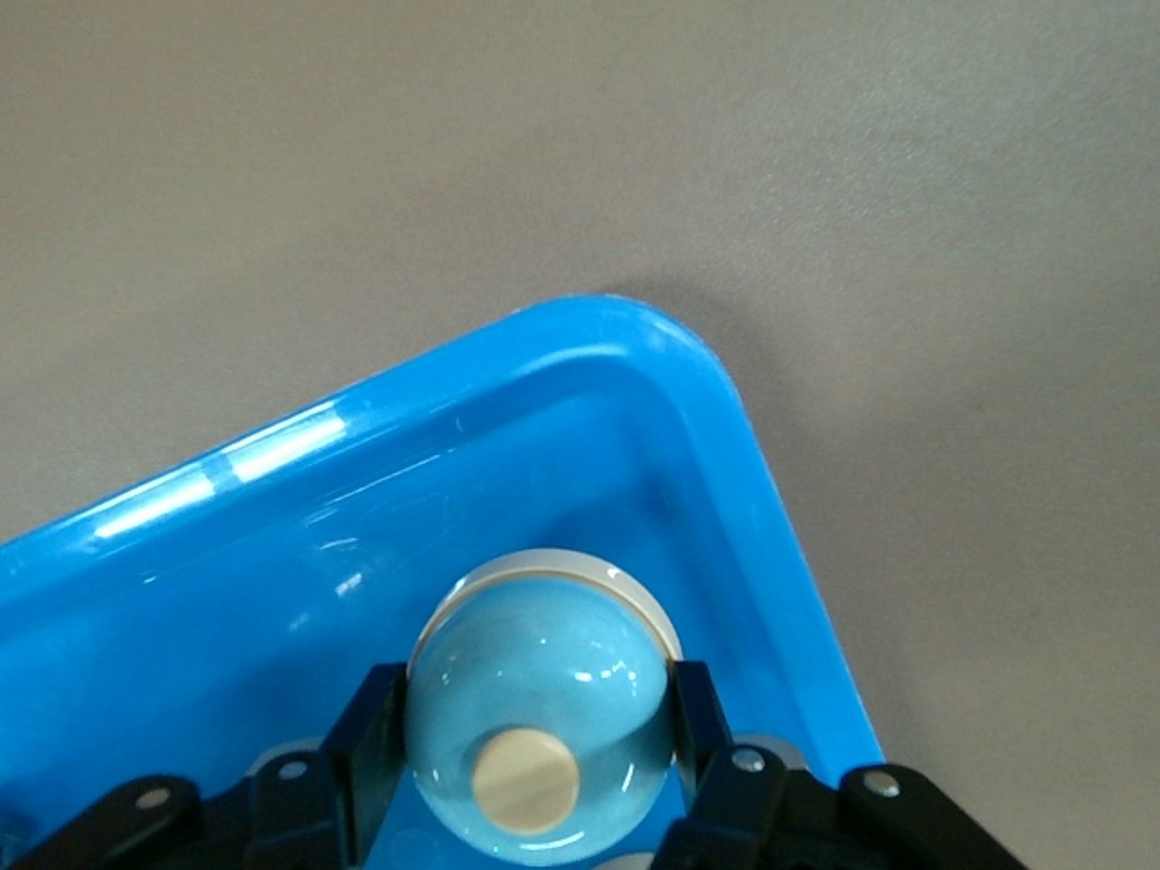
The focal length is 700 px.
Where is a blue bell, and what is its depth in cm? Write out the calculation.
Position in the image: (535, 725)
Edges: (408, 697), (670, 717)
Span in pixels = √((670 - 408)² + (717 - 697)²) = 263 px
True span ≈ 5.2 cm
Distance from the camera = focal length × true span / span in pixels = 700 × 5.2 / 263 = 13.8 cm
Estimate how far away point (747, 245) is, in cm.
18.4
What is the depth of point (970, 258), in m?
0.182
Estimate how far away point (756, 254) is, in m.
0.184
